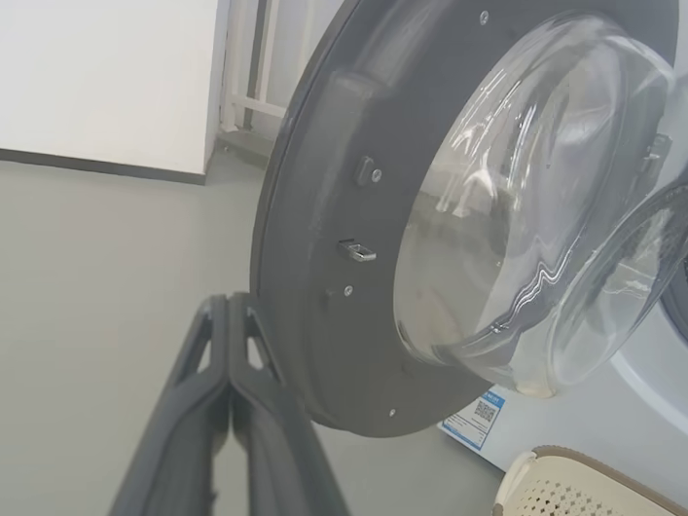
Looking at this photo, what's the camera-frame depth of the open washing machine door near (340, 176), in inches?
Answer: ~9.9 in
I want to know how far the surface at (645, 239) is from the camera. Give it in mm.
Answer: ~371 mm
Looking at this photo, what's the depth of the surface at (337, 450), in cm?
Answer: ~73.5 cm
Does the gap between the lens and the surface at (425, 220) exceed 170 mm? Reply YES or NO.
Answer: YES
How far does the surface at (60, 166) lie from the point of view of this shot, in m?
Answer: ~1.494 m
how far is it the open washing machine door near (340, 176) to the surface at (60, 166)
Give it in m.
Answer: ~1.606 m
